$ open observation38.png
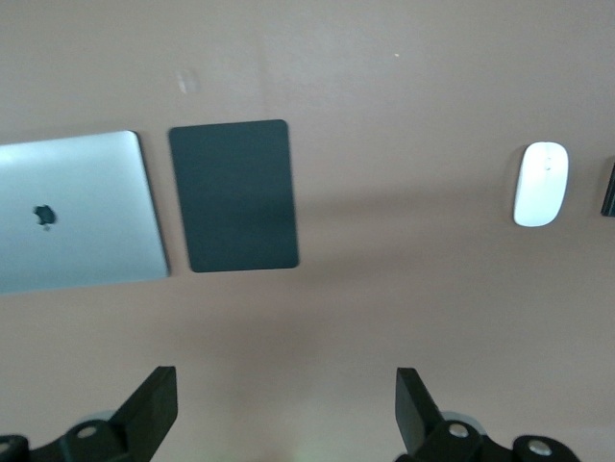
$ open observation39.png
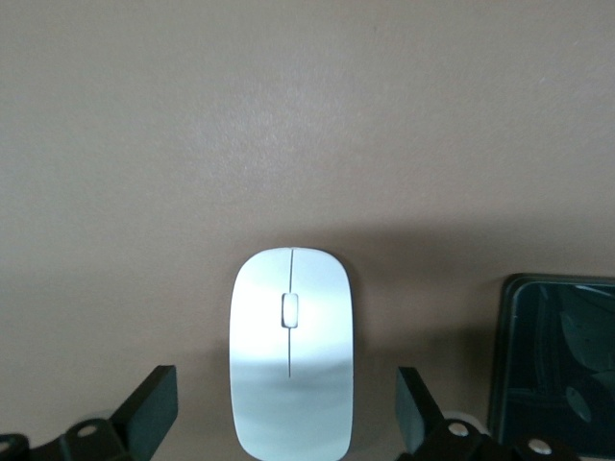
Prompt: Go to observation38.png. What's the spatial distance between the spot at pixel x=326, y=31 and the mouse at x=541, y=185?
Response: Around 34 cm, point to point.

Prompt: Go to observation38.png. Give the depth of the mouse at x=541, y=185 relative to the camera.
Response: Roughly 48 cm.

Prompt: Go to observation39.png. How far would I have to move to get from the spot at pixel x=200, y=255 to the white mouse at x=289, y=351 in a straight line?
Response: About 7 cm, straight-line.

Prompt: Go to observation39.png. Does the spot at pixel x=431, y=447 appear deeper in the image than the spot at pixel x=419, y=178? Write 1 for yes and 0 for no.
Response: 0

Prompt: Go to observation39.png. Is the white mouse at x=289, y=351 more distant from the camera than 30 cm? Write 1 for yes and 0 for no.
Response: 0

